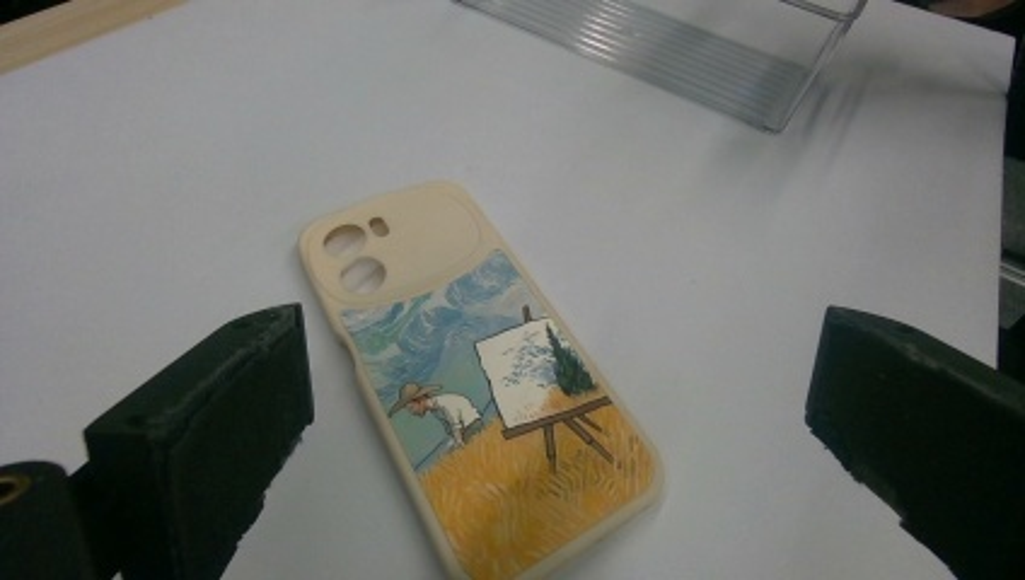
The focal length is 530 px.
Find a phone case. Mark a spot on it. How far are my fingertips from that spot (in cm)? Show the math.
Where the fingertips would meet: at (557, 325), depth ≈ 11.4 cm
Phone case: at (525, 455), depth ≈ 18.4 cm
Forward = object depth - fingertip depth = 18.4 - 11.4 = 7.0 cm
Right of the fingertips ≈ -0.5 cm
Down from the fingertips ≈ 5.0 cm
Straight-line distance = sqrt(forward^2 + right^2 + down^2) = sqrt(7.0^2 + (-0.5)^2 + 5.0^2) = 8.6 cm
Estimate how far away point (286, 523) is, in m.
0.173
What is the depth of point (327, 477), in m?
0.183
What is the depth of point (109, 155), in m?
0.261
